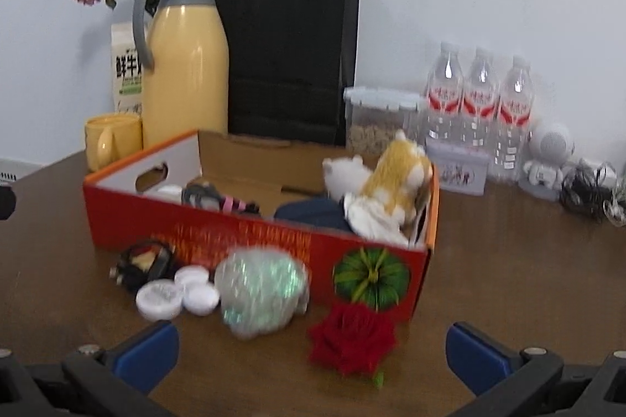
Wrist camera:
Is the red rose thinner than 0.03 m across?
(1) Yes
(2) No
(2)
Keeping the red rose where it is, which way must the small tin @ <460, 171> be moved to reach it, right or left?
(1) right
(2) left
(2)
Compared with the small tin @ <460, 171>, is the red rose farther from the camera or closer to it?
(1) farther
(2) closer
(2)
